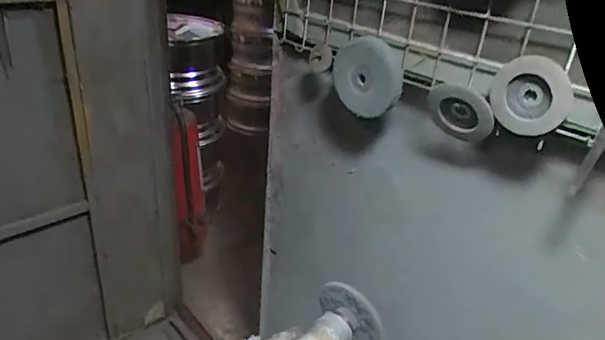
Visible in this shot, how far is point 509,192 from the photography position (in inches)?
27.31

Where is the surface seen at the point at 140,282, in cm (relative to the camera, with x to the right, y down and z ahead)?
(-52.3, 36.4, 152.3)

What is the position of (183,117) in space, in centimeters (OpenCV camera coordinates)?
(-39.3, -17.4, 155.8)

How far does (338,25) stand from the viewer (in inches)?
29.36

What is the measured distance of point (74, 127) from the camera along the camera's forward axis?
121.9 centimetres

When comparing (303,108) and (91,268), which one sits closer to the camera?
(303,108)

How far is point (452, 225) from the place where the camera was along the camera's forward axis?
80.5cm

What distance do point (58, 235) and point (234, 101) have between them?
115.0 cm

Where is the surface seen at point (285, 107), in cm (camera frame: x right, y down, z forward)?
(-3.2, -12.0, 90.0)

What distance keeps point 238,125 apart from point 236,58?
351 mm

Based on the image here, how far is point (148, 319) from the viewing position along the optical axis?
1.53m

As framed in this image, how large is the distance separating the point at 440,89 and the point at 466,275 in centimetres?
36.9

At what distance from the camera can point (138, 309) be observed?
1514mm

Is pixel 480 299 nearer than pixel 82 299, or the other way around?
pixel 480 299

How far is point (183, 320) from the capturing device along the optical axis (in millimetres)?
1566

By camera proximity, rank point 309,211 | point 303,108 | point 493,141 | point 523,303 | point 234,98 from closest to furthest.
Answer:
1. point 493,141
2. point 523,303
3. point 303,108
4. point 309,211
5. point 234,98

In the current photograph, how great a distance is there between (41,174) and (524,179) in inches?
49.93

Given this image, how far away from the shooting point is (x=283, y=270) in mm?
1059

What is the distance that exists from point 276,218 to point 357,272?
209mm

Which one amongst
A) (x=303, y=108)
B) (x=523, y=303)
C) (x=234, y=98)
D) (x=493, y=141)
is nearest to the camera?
(x=493, y=141)

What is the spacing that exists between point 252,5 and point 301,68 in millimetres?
2097

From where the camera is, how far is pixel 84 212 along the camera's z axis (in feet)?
4.21

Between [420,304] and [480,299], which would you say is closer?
[480,299]
